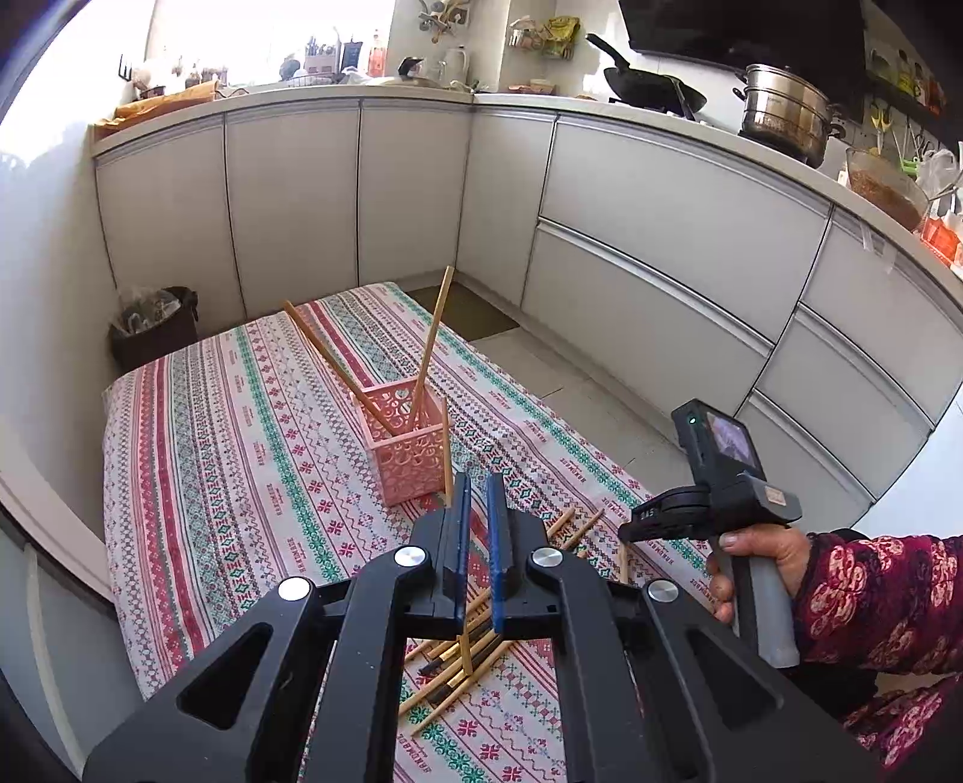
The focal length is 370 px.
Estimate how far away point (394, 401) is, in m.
0.356
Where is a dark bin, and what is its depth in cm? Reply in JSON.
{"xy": [172, 332], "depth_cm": 63.1}
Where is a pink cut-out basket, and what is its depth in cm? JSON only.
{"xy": [406, 463], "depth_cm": 32.5}
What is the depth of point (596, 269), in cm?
88.9
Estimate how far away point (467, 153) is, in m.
1.086
